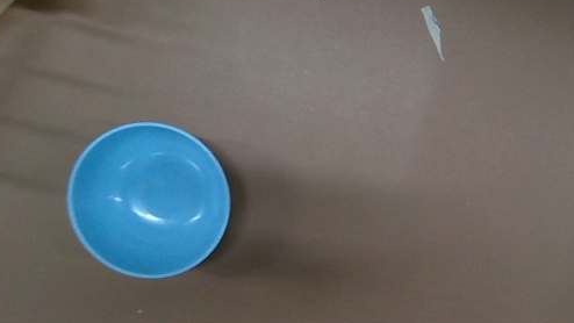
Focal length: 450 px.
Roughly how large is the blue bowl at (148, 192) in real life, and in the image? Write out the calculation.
Actual size ≈ 13.3 cm
Opposite edges: (67, 199), (229, 199)
Apparent size = 229 − 67 = 162 px
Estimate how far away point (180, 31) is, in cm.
41.6
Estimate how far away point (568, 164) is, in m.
0.46
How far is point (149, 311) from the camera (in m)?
0.44
